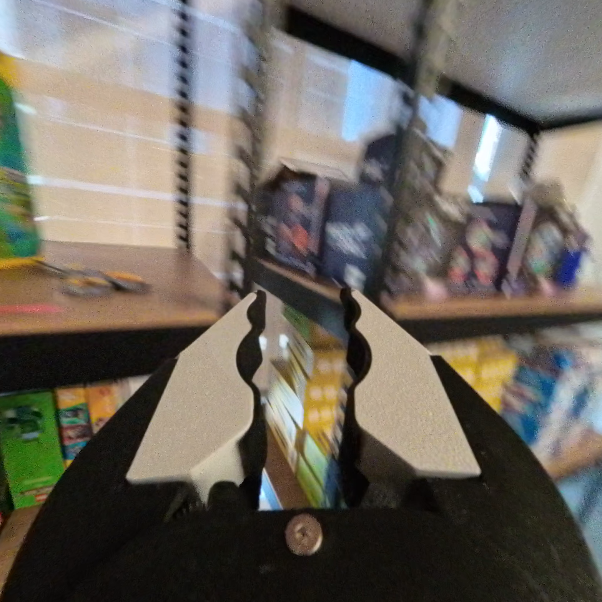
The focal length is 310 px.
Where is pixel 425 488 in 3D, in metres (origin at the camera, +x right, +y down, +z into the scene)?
(0.025, 0.037, 0.059)

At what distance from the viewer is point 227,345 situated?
9.8cm

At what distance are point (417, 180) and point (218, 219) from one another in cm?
63.1

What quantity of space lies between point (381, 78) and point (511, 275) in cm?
72.0

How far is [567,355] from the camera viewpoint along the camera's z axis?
0.78 m

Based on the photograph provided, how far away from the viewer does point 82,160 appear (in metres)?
0.72

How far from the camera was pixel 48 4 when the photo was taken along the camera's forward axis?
0.64 metres

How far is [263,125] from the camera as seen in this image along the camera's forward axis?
0.28m

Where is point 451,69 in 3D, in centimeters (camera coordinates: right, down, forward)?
(45.6, -69.2, 96.5)

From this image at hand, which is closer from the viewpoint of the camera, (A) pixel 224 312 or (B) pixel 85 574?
(B) pixel 85 574

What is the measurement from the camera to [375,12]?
0.77 meters

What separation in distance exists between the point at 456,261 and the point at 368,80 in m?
0.70

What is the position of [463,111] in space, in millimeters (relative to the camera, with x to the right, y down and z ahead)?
(574, -663, 1120)

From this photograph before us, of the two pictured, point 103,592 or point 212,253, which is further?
point 212,253

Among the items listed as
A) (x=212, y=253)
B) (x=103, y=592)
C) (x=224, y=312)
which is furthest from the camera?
(x=212, y=253)

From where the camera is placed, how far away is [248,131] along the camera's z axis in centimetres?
28.0

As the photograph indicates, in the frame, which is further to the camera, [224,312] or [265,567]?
[224,312]

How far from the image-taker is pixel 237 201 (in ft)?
0.96

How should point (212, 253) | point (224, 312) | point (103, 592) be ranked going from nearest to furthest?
1. point (103, 592)
2. point (224, 312)
3. point (212, 253)

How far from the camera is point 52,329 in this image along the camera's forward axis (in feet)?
0.83

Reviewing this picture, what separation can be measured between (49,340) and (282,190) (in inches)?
22.29

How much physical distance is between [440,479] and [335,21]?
41.76 inches

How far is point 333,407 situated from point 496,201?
542mm
